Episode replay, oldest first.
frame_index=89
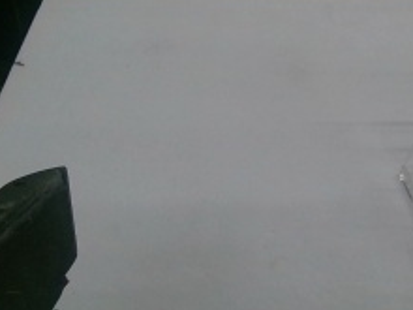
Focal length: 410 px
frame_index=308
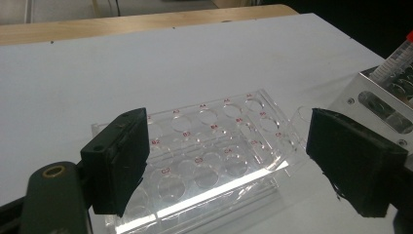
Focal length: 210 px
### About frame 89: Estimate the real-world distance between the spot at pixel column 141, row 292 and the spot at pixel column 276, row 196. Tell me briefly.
roughly 8.4 cm

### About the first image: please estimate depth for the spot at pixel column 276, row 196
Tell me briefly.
21.1 cm or so.

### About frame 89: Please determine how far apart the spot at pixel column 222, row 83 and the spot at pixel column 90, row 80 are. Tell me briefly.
Estimated: 9.0 cm.

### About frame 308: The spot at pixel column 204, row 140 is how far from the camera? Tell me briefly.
The spot at pixel column 204, row 140 sits about 16.2 cm away.

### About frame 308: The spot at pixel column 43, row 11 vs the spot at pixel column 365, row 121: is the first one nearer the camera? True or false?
false

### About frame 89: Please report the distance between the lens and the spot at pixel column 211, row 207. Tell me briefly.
Somewhere near 20.5 cm.

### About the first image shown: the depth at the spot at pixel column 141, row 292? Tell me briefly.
Maybe 17.1 cm.

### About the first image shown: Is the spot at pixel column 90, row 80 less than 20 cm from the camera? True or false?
false

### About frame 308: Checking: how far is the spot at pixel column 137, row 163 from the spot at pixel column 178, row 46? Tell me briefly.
Around 31.2 cm.

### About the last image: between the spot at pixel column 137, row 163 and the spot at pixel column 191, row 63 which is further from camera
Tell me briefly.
The spot at pixel column 191, row 63, it's more distant.

